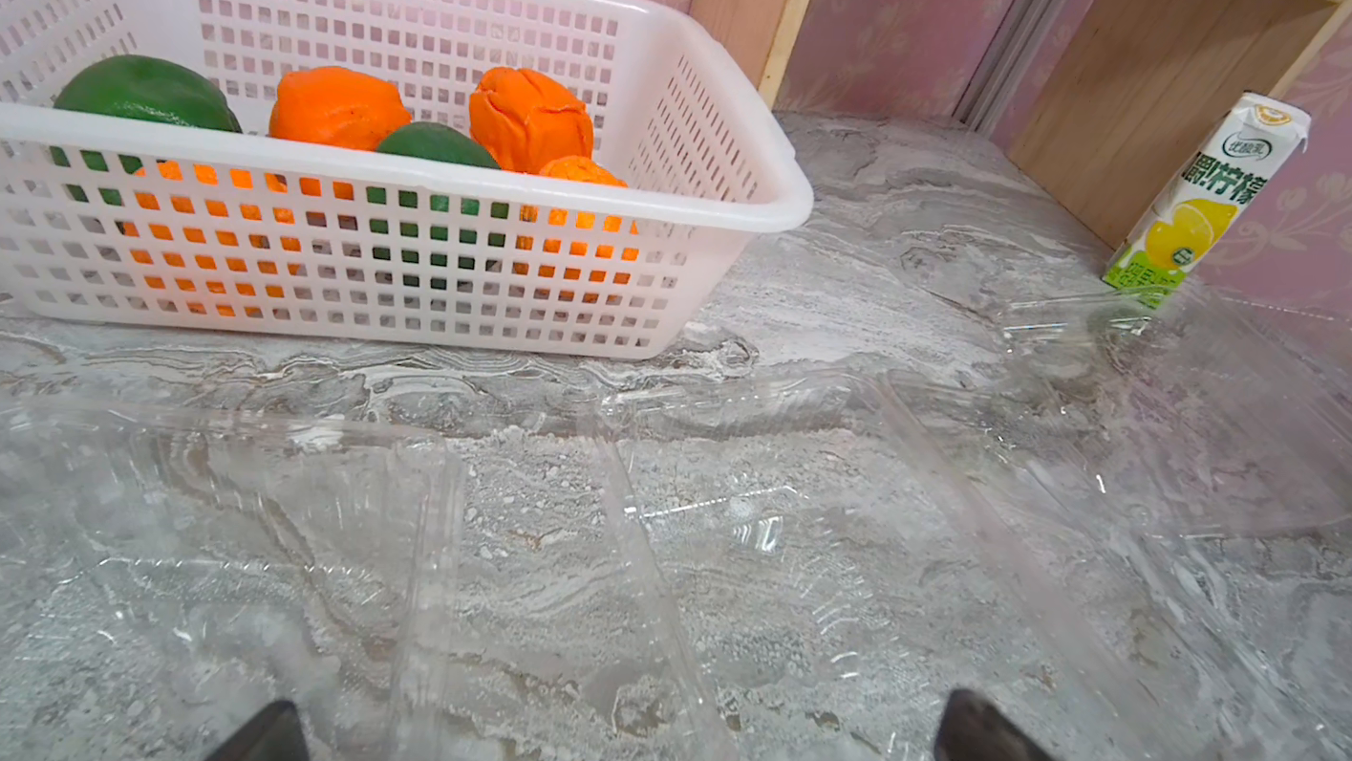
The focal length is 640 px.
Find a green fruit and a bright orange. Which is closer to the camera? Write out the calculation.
Green fruit: at (150, 89), depth ≈ 27.0 cm
Bright orange: at (532, 124), depth ≈ 36.5 cm
Compare the depths: 27.0 < 36.5
Closer to the camera: green fruit
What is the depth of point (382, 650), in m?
0.205
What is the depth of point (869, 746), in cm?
21.6
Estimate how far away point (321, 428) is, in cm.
25.8
